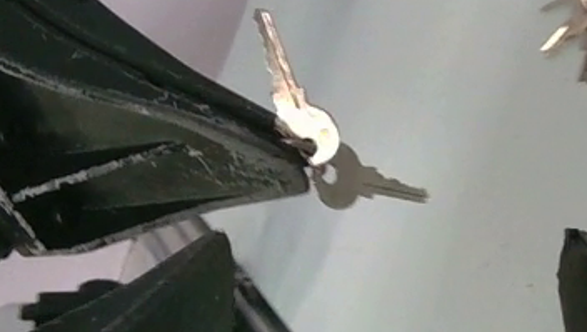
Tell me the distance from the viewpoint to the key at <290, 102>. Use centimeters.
20 cm.
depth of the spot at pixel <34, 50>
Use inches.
7 in.
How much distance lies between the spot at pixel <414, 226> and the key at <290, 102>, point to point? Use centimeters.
24 cm.
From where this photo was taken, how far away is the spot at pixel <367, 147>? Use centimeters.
48 cm.
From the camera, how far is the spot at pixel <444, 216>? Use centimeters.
40 cm.
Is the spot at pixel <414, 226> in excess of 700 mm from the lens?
No.
